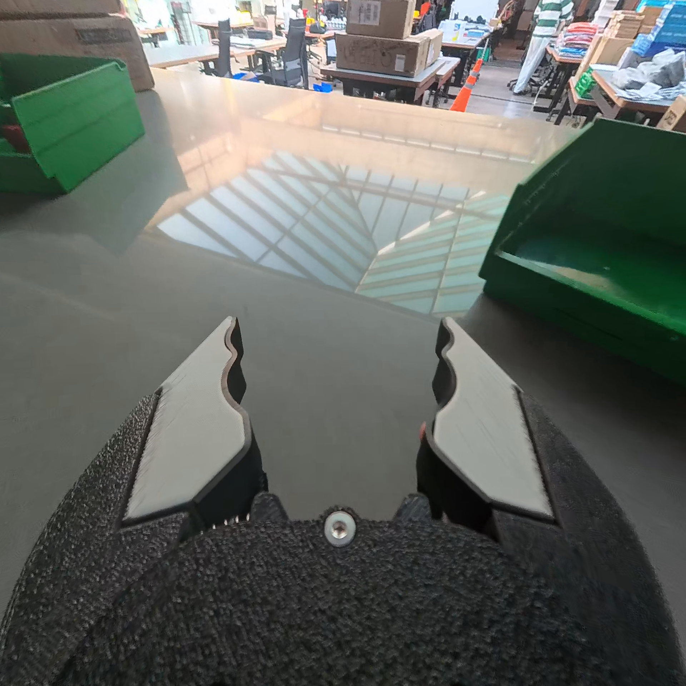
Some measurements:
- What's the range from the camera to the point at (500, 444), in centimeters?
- 7.2cm
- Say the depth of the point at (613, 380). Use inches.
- 9.1in
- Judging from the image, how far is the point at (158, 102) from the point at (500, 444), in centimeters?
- 100.9cm
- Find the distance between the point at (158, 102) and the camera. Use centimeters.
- 70.4cm
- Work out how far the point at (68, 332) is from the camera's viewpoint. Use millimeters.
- 244mm
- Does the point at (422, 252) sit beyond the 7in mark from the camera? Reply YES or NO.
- YES
